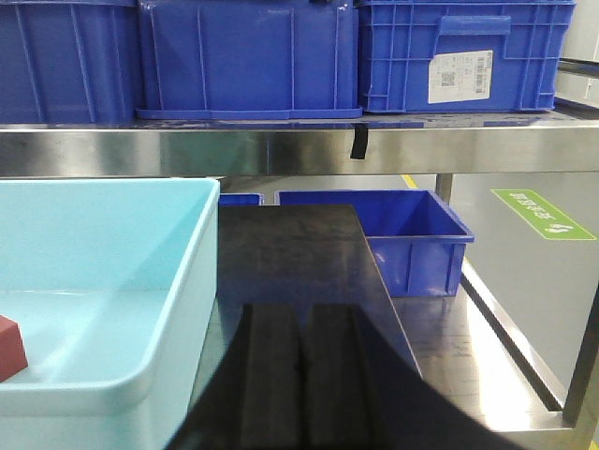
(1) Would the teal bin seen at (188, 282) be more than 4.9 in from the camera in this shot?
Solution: yes
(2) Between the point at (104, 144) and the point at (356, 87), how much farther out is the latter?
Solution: around 7.5 in
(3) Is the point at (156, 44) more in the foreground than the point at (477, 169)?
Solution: no
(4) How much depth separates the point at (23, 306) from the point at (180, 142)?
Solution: around 7.1 in
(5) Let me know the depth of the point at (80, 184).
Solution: around 15.1 in
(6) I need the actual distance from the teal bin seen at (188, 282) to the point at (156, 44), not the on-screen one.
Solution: around 21.8 in
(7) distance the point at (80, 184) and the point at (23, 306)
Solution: around 4.5 in
